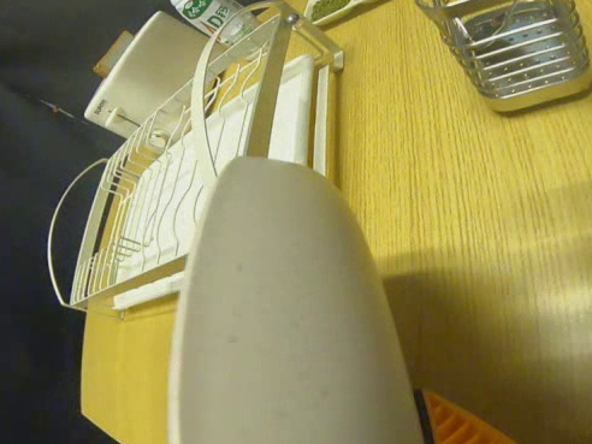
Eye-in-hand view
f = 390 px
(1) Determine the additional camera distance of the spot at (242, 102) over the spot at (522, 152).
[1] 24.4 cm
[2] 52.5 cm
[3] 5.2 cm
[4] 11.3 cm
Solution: 1
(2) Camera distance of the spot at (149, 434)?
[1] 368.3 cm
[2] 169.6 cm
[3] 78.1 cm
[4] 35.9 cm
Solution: 4
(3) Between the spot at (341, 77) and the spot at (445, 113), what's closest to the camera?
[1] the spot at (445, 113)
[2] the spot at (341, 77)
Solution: 1
